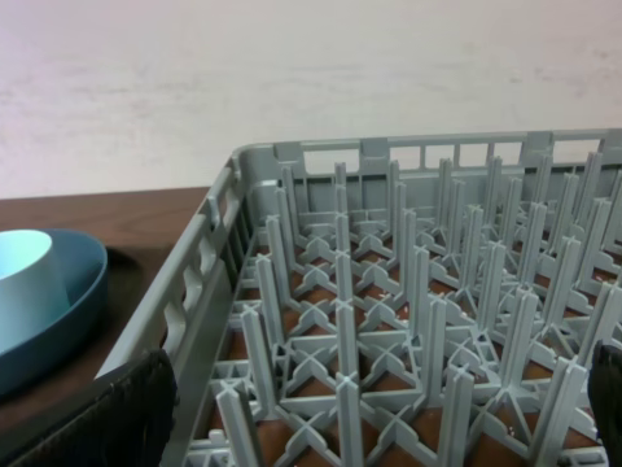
Can you tell me the distance from the gripper's fingers to the grey rack at [455, 286]? Answer in a sentence.
=> The separation between the fingertips and the grey rack at [455, 286] measures 29.9 cm.
